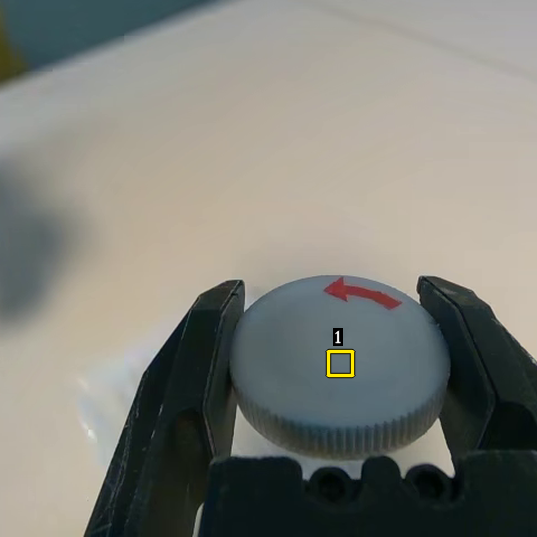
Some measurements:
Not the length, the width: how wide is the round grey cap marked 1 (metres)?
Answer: 0.048m
